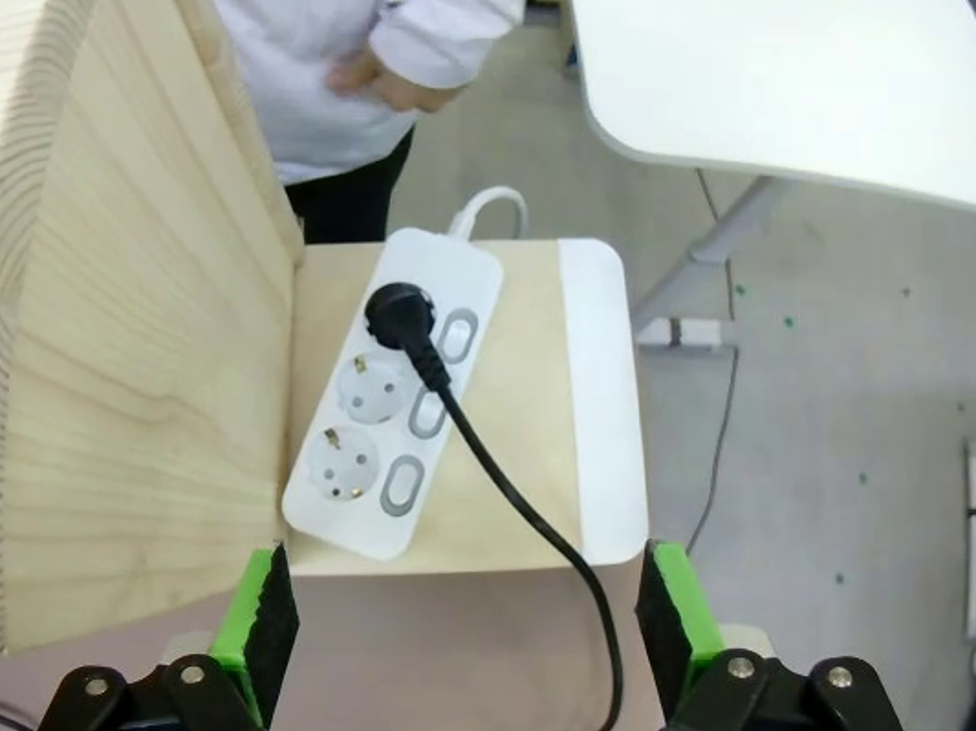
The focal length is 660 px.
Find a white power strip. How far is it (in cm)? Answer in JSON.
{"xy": [365, 468], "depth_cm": 33.8}
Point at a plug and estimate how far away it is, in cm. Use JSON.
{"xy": [401, 312], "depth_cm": 32.6}
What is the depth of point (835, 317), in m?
1.436
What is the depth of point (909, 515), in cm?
133.5
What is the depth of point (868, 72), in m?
0.550
